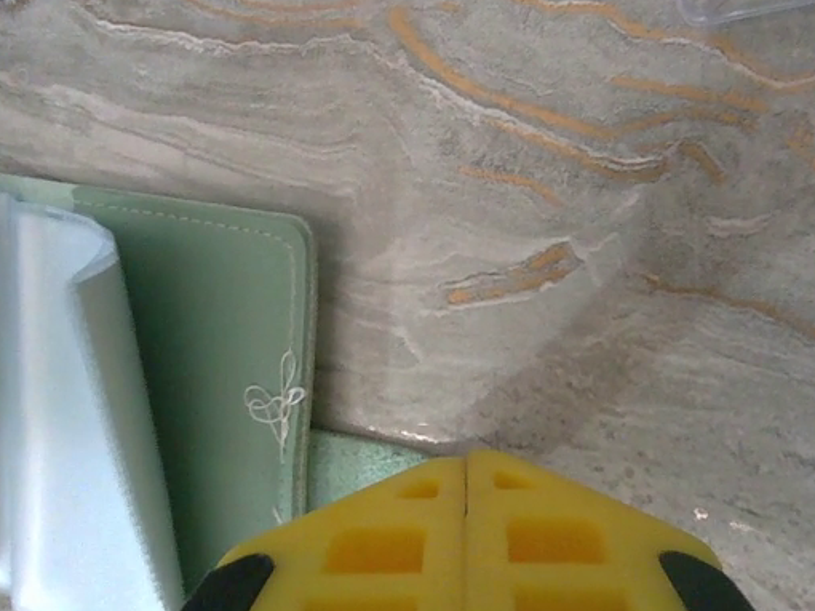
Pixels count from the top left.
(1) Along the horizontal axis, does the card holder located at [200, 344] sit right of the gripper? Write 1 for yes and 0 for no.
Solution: 0
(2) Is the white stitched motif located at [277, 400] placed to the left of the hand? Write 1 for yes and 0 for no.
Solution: 1
